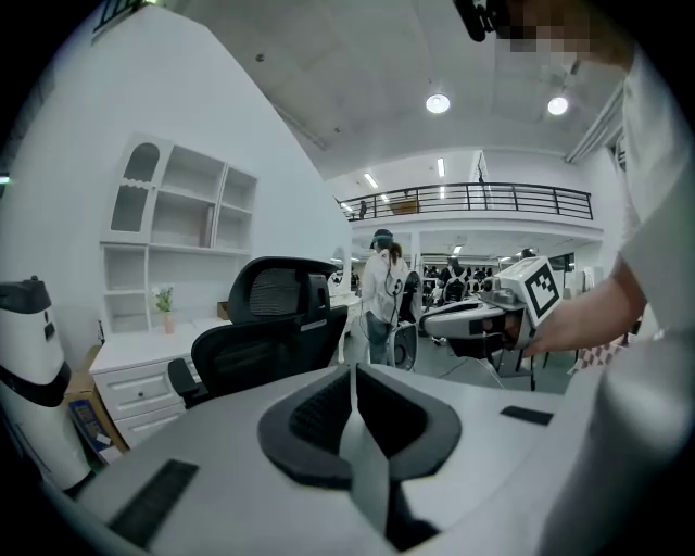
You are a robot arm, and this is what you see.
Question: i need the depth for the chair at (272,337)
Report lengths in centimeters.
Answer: About 34.2cm from the camera.

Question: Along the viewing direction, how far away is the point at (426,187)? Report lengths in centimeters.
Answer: 425.6cm from the camera.

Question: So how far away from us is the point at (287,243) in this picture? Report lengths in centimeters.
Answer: About 159.5cm from the camera.

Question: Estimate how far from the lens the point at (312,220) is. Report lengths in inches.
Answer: It's roughly 78.8in from the lens.

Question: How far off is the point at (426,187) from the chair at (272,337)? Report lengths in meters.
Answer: I get 5.451m.

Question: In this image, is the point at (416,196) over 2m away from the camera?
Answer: Yes

